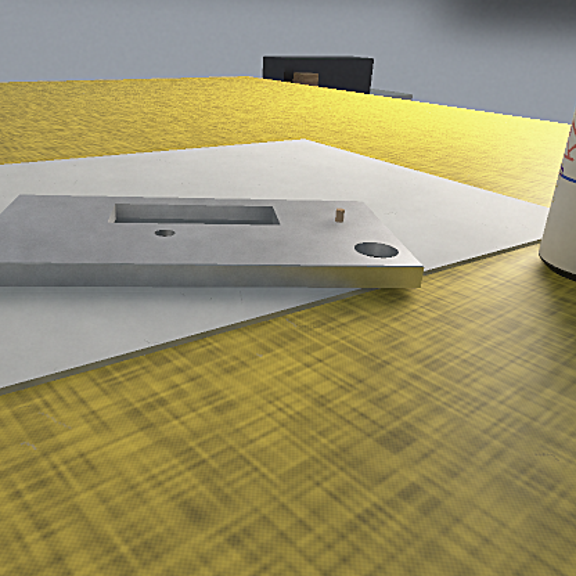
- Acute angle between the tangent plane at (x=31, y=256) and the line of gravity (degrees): 89°
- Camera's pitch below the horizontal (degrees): 24°
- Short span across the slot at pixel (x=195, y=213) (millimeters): 32 mm
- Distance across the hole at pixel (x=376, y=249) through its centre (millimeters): 20 mm
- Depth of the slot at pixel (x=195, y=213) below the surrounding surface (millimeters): 8 mm
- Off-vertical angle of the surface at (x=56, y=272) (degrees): 1°
